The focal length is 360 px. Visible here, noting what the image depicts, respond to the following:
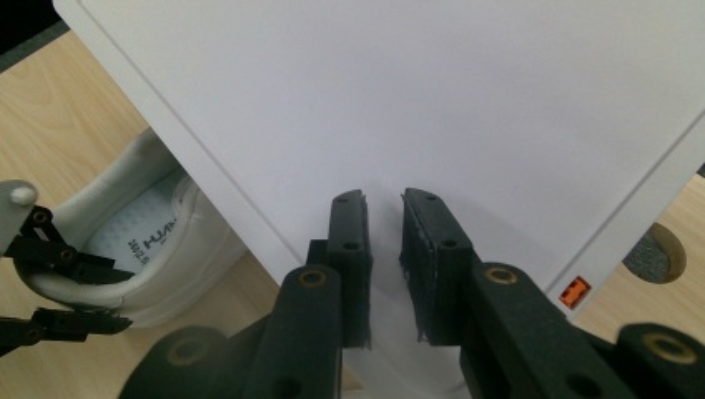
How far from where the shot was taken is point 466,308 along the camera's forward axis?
72 mm

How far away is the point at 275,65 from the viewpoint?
0.138 meters

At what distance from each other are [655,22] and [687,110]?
4.9cm

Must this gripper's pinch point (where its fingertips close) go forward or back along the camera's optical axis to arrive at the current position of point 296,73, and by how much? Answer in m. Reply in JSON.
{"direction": "forward", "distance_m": 0.023}

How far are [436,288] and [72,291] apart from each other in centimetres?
20.5

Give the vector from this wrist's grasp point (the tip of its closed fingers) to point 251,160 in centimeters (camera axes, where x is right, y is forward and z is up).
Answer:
(-4.0, 0.1, 1.9)

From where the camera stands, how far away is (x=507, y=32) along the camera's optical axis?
14.1 centimetres

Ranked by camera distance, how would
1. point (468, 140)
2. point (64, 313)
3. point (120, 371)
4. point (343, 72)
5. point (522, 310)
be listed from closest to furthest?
point (522, 310) → point (468, 140) → point (343, 72) → point (64, 313) → point (120, 371)

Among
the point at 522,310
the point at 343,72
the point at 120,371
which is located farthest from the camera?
the point at 120,371

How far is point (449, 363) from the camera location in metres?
0.084

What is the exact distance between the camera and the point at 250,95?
13.0cm

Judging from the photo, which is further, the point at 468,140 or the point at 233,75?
the point at 233,75

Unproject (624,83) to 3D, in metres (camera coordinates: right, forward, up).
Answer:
(0.092, 0.122, 0.039)

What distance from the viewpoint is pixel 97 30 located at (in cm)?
15.1

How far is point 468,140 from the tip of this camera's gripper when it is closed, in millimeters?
37

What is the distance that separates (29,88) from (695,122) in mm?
502

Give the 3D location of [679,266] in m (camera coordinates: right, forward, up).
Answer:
(0.255, 0.279, -0.053)

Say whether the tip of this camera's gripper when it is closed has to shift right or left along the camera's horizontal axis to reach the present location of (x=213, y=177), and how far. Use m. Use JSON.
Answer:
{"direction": "left", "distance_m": 0.050}

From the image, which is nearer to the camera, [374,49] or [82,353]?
[374,49]

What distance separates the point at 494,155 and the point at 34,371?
34.6 cm

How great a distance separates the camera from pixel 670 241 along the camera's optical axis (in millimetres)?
288

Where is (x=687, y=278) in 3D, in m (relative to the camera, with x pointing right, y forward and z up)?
(0.253, 0.271, -0.060)

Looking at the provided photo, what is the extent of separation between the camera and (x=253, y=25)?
0.152 m

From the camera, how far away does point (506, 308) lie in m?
0.058

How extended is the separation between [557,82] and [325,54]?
85 mm

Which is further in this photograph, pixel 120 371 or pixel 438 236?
pixel 120 371

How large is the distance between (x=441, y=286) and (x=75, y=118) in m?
0.403
